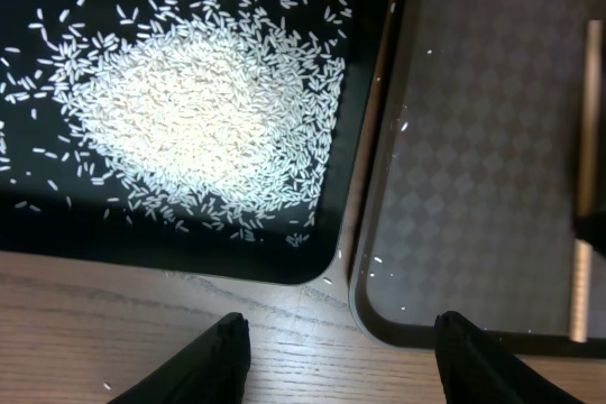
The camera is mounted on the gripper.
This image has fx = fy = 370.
(1) How far do the fingertips need to slide left or right to match up with the black tray at (65, 231)?
Solution: 16.1 cm to the left.
(2) How far ahead, along the approach direction, is the black tray at (65, 231) from the gripper fingers?
Solution: About 11.2 cm.
